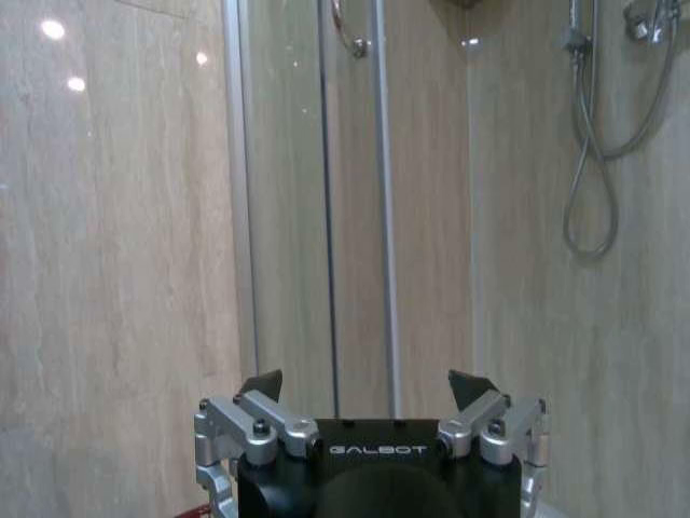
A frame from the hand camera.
The distance between the lens and the surface at [33, 486] is twenty-five inches.
The extra depth of the surface at [453, 308] over the surface at [52, 311] is twenty-four inches.
From the lens, the surface at [406, 159] is about forty-five inches away.
